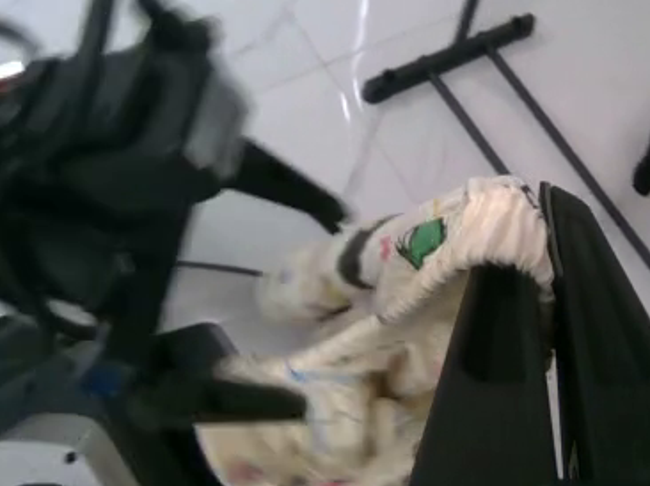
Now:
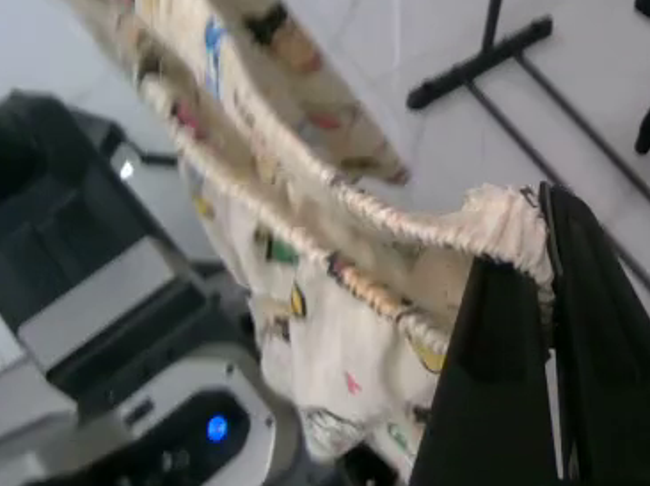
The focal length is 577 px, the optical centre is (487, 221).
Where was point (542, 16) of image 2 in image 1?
[524, 14]
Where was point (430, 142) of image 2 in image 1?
[385, 142]
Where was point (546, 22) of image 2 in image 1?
[527, 20]
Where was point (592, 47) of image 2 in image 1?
[575, 54]
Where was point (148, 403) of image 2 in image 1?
out of view
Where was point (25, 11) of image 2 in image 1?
out of view
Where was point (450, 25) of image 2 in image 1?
[421, 10]
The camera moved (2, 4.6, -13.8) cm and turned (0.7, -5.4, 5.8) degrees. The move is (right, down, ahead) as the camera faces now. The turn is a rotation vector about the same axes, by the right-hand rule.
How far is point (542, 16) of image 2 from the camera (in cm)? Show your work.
Match in image 1: (524, 14)
Lens distortion: small
Without the rotation = (524, 14) rotated by (-0.7, 5.4, -5.8) degrees = (558, 15)
Parallax in x = 558 - 542 = 16 px
Pixels from centre = 558 - 487 = 71 px
Depth = (focal length · move right - pixels from centre · move ahead) / parallax = (577 · 2 - 71 · (-13.8)) / 16 = (1154 - (-979.8)) / 16 = 2133.8 / 16 = 133.4 cm
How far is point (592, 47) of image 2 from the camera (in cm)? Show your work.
Match in image 1: (575, 54)
Lens distortion: small
Without the rotation = (575, 54) rotated by (-0.7, 5.4, -5.8) degrees = (614, 48)
Parallax in x = 614 - 592 = 22 px
Pixels from centre = 614 - 487 = 127 px
Depth = (focal length · move right - pixels from centre · move ahead) / parallax = (577 · 2 - 127 · (-13.8)) / 22 = (1154 - (-1752.6)) / 22 = 2906.6 / 22 = 132.1 cm
